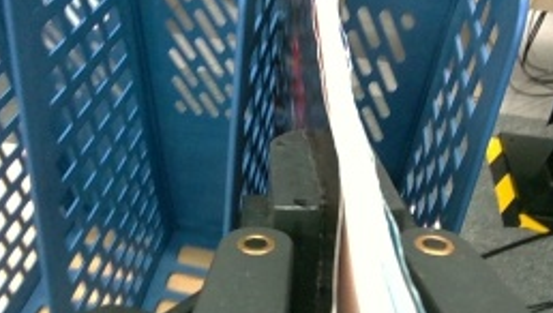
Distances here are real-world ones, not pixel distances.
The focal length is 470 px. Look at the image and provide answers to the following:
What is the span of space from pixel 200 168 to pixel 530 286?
3.314 ft

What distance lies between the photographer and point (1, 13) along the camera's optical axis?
261 mm

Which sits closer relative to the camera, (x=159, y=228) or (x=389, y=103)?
(x=389, y=103)

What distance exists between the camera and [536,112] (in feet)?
4.80

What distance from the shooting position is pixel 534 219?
1194 millimetres

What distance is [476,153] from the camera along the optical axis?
0.519ft

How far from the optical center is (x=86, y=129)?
0.748 ft

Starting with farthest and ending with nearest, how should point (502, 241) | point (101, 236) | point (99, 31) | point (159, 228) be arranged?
point (502, 241), point (159, 228), point (101, 236), point (99, 31)

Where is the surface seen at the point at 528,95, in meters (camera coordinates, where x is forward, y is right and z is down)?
(1.511, 0.823, -0.200)

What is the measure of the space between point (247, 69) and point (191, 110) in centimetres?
13.9

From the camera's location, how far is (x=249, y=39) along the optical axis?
157 mm

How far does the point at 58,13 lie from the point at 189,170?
16.5cm

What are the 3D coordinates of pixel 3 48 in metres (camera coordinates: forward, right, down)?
(0.269, -0.160, -0.064)

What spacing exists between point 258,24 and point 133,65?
11.7cm

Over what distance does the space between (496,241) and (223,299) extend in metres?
1.24

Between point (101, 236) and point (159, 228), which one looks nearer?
point (101, 236)

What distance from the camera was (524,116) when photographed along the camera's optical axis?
4.756 feet

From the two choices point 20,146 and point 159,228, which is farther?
point 159,228

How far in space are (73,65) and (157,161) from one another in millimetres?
121

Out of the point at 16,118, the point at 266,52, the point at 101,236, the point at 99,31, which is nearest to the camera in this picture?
the point at 266,52

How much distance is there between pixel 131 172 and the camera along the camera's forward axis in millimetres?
285

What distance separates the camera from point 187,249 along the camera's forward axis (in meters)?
0.38

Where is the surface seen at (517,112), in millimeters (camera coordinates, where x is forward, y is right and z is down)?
(1463, 762, -140)
